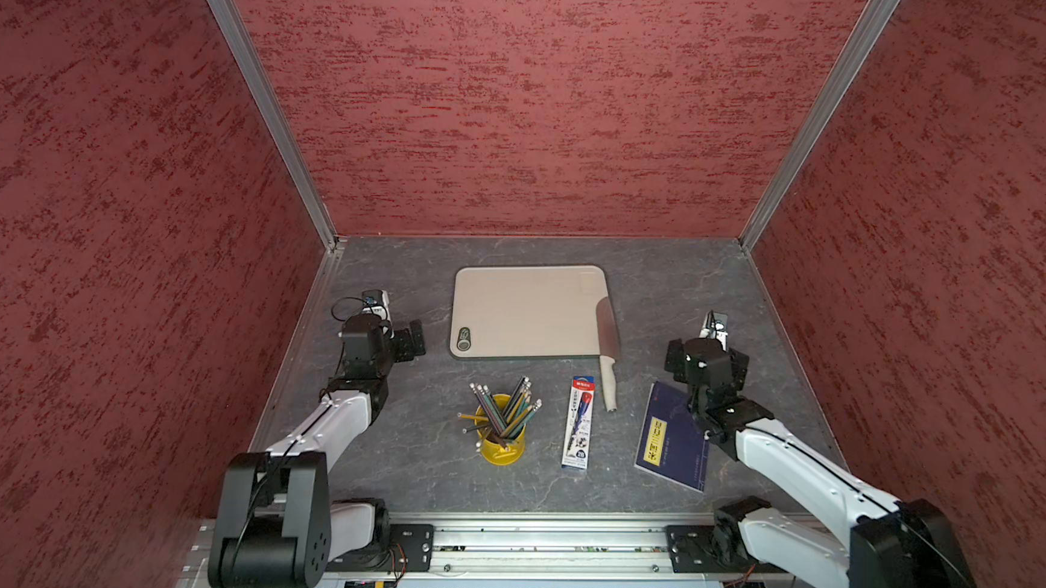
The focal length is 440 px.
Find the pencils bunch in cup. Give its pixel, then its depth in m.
(501, 428), 0.816 m
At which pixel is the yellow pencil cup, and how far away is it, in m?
(493, 450), 0.769 m
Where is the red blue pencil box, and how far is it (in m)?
(580, 406), 0.907 m
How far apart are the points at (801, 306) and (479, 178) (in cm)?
84.5
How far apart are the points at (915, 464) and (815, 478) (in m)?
0.43
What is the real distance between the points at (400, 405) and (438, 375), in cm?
10.0
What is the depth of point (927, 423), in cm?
72.6
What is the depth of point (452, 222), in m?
1.24
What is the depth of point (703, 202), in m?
1.17
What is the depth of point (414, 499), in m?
0.81
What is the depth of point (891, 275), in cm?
79.6
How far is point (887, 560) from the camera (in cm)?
40.6
